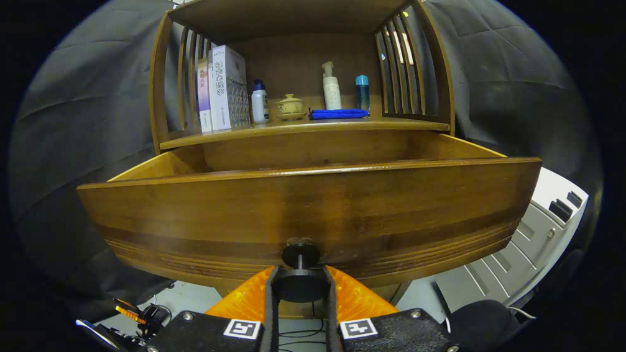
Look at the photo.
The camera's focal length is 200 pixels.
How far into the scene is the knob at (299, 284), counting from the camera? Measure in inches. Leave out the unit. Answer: 4.3
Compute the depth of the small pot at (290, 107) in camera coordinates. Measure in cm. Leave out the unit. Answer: 49.6
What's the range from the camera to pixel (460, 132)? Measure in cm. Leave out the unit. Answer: 90.5
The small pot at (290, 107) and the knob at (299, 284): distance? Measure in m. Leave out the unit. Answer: 0.480
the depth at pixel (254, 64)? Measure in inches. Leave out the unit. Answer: 21.7
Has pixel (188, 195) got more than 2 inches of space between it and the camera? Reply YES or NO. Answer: YES
